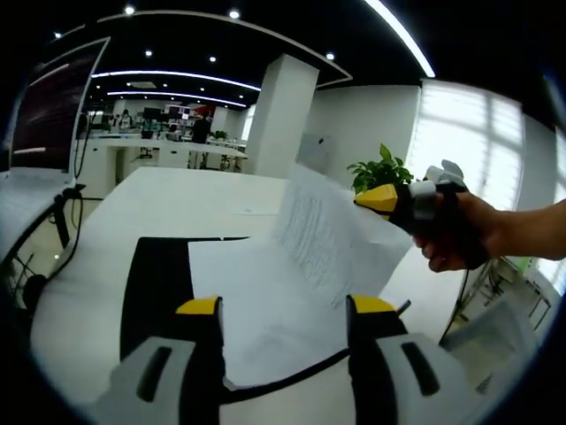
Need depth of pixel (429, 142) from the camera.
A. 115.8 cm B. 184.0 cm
B
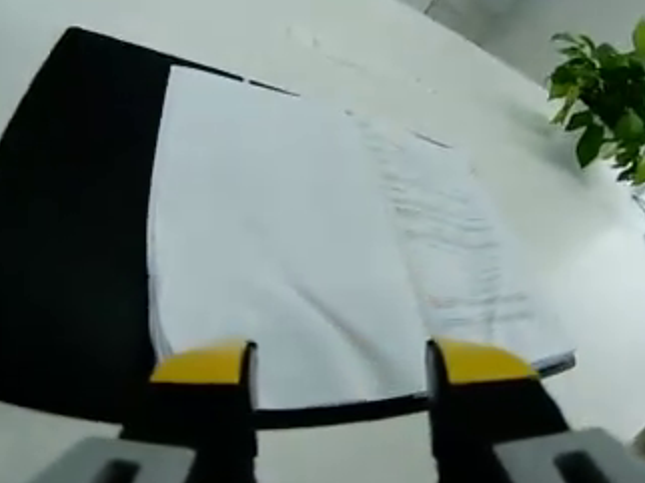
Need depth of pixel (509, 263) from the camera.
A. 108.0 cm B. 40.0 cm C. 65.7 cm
B
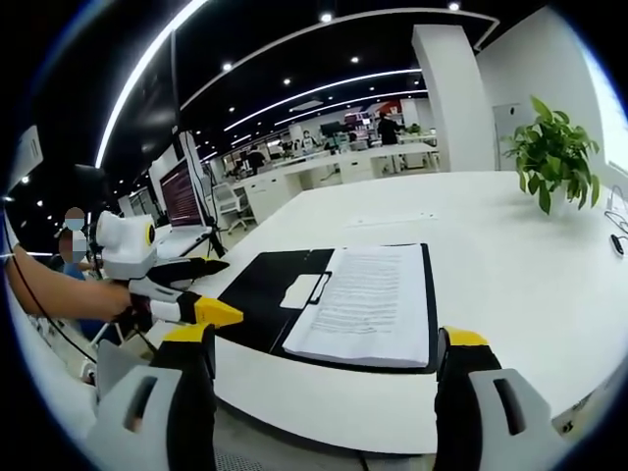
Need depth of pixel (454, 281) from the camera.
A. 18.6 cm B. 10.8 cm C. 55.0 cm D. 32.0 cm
D
